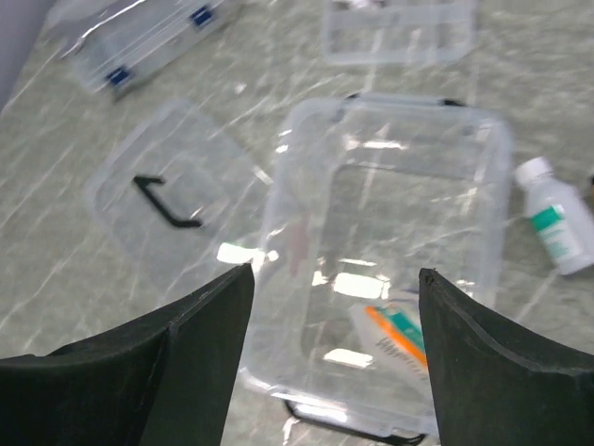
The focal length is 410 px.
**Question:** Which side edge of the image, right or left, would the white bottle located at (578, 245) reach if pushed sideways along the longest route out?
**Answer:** Left

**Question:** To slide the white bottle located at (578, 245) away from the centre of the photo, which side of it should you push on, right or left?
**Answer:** Left

